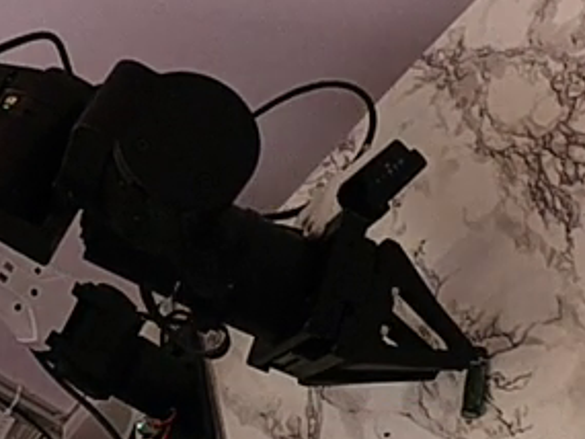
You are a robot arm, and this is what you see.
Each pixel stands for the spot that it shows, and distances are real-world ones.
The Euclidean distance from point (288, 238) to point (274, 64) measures 45.1 centimetres.
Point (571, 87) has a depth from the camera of 47.7 centimetres.
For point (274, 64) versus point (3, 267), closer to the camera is point (3, 267).
